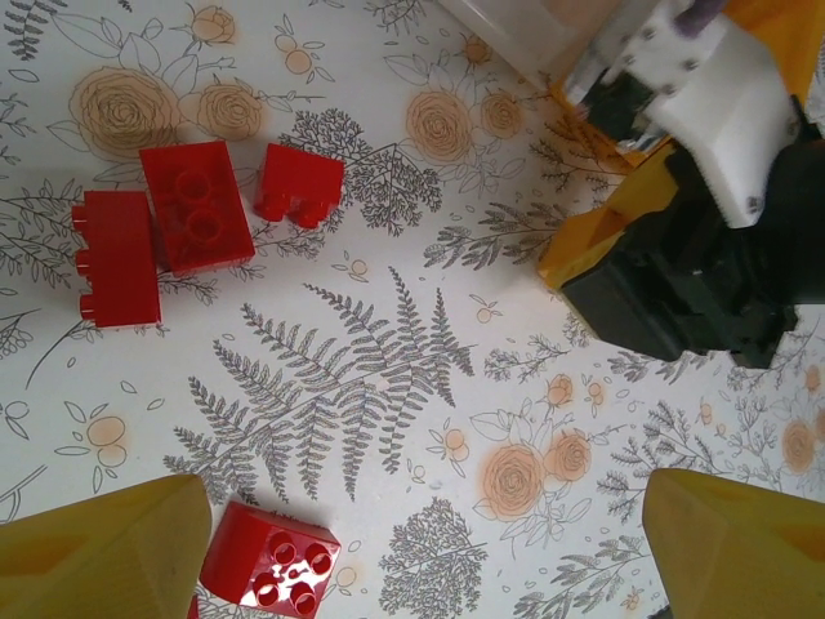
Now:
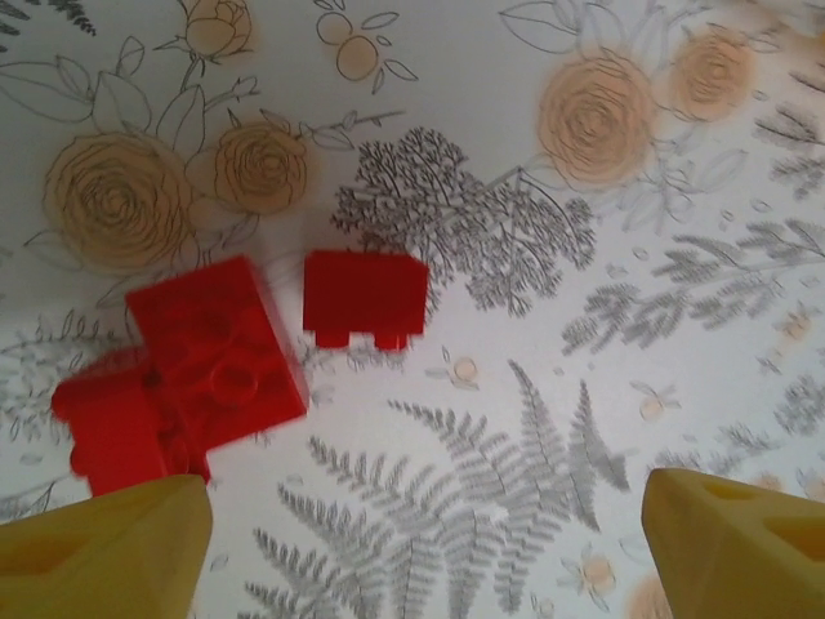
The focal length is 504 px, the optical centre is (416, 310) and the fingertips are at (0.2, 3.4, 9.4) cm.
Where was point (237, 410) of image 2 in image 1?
[205, 247]
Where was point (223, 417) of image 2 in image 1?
[194, 250]
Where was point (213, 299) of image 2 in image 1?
[199, 166]
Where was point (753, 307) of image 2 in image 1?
[539, 254]
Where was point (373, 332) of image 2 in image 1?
[307, 198]
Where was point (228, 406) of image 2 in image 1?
[198, 243]
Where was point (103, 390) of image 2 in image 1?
[118, 202]
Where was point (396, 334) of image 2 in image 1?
[322, 202]
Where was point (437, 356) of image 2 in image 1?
[340, 255]
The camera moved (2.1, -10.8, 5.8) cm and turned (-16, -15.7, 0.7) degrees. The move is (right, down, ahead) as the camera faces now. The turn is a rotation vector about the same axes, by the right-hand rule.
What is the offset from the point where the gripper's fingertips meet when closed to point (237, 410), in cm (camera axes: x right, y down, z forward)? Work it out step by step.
In image 1: (205, 247)
Lens distortion: small
With the camera's turn undone = (205, 247) rotated by (16, 15.7, -0.7) degrees = (344, 107)
Shift in y = 107 - 410 = -303 px
Pixels from centre = 107 - 310 = -203 px
Depth = (focal length × move down - pixels from centre × move ahead) / shift = (504 × (-10.8) - (-203) × 5.8) / (-303) = (-5443.2 - (-1177.4)) / (-303) = -4265.8 / (-303) = 14.1 cm
Right of the camera = (x - centre x) × depth / focal length = (237 - 416) × 14.1 / 504 = -5.0 cm
Down from the camera = (y - centre y) × depth / focal length = (410 - 310) × 14.1 / 504 = 2.8 cm
From the fingertips = (right, down, depth) - fingertips = (-5.0, 2.8, 14.1) - (0.2, 3.4, 9.4) = (-5.2, -0.6, 4.7) cm
If I closed now, would that point be between the fingertips? no
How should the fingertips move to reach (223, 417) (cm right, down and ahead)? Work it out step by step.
In image 1: (194, 250)
Lens distortion: small
With the camera's turn undone = (194, 250) rotated by (16, 15.7, -0.7) degrees = (334, 111)
Shift in y = 111 - 417 = -306 px
Pixels from centre = 111 - 310 = -199 px
Depth = (focal length × move down - pixels from centre × move ahead) / shift = (504 × (-10.8) - (-199) × 5.8) / (-306) = (-5443.2 - (-1154.2)) / (-306) = -4289 / (-306) = 14.0 cm
Right of the camera = (x - centre x) × depth / focal length = (223 - 416) × 14.0 / 504 = -5.4 cm
Down from the camera = (y - centre y) × depth / focal length = (417 - 310) × 14.0 / 504 = 3.0 cm
From the fingertips = (right, down, depth) - fingertips = (-5.4, 3.0, 14.0) - (0.2, 3.4, 9.4) = (-5.6, -0.4, 4.6) cm
If I closed now, would that point be between the fingertips? no
